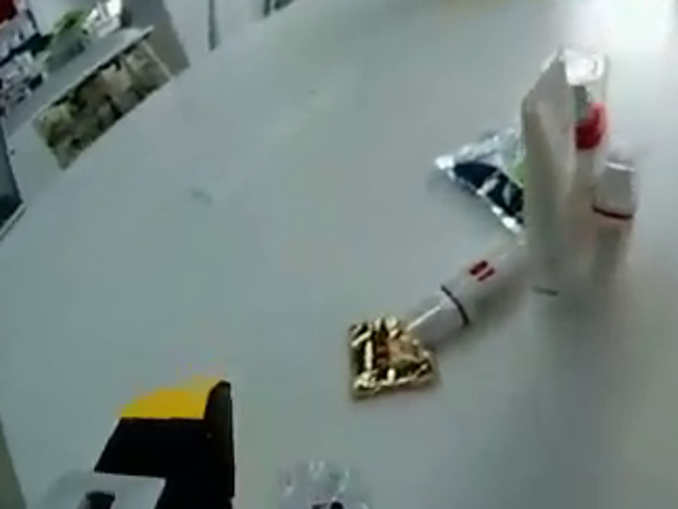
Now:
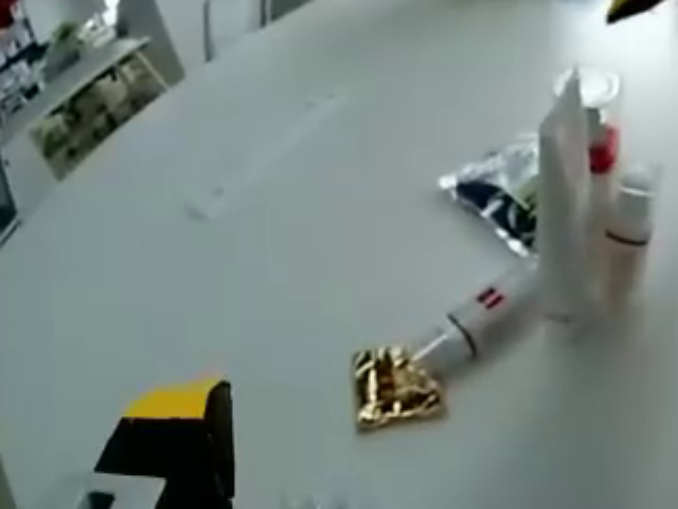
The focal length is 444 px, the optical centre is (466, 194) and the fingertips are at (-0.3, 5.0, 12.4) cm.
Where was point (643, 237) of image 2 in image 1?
[629, 211]
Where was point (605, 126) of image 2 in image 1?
[592, 104]
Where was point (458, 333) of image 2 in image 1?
[451, 304]
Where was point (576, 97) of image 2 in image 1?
[561, 75]
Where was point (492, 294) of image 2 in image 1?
[484, 267]
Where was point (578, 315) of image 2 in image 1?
[565, 286]
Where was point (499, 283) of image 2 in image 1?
[490, 257]
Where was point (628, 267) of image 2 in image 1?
[614, 239]
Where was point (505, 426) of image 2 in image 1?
[494, 393]
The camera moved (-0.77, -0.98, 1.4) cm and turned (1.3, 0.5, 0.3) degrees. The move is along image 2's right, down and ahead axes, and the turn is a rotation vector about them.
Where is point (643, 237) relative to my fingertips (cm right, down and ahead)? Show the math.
Match in image 1: (629, 211)
Lens distortion: too large to triangulate
Depth ≈ 24.9 cm
Right of the camera ≈ 10.6 cm
Down from the camera ≈ 2.6 cm
Offset = (right, down, depth) - fingertips = (10.6, 2.6, 24.9) - (-0.3, 5.0, 12.4) = (10.9, -2.4, 12.5) cm
If I closed now, would that point be between the fingertips? no
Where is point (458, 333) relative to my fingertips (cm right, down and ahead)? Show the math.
Match in image 1: (451, 304)
Lens distortion: too large to triangulate
Depth ≈ 28.8 cm
Right of the camera ≈ -0.5 cm
Down from the camera ≈ 9.3 cm
Offset = (right, down, depth) - fingertips = (-0.5, 9.3, 28.8) - (-0.3, 5.0, 12.4) = (-0.2, 4.3, 16.4) cm
If I closed now, would that point be between the fingertips? no
